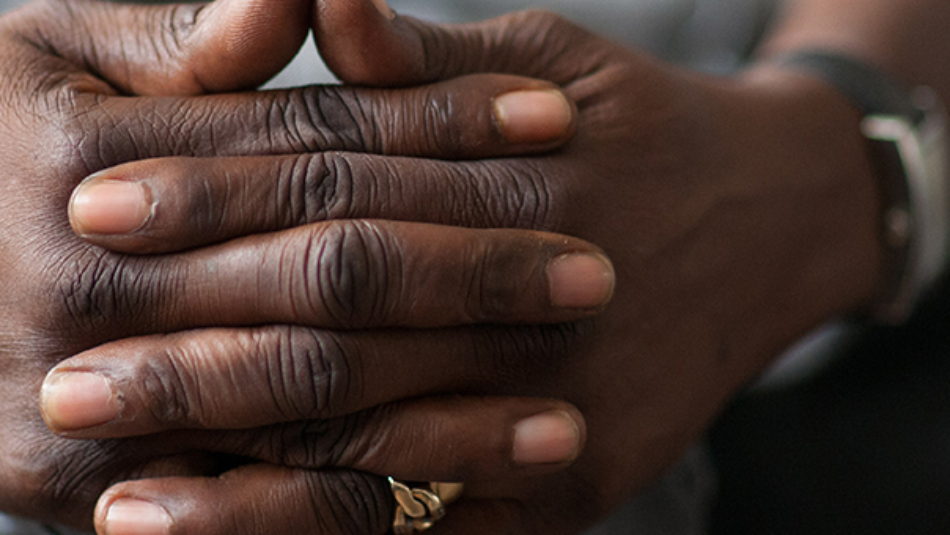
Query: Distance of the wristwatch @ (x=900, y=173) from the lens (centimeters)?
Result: 31.3
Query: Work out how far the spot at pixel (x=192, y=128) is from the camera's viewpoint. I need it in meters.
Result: 0.251
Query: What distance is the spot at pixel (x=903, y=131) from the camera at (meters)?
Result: 0.312
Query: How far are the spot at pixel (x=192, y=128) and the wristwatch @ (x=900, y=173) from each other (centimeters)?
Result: 14.6
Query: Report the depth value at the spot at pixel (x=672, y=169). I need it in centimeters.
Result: 26.9
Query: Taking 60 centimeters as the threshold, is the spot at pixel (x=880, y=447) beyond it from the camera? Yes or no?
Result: no
